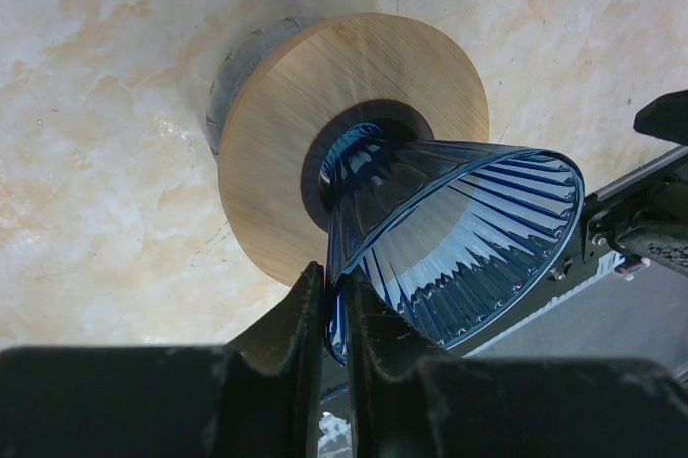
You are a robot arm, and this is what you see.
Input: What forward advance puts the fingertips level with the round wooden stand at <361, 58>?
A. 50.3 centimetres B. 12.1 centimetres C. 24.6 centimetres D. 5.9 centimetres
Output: D.
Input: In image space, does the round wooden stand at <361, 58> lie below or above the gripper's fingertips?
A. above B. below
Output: A.
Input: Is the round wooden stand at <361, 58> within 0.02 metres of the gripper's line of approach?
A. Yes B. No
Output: B.
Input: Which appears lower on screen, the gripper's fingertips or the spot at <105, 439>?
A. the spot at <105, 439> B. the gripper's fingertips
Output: A.
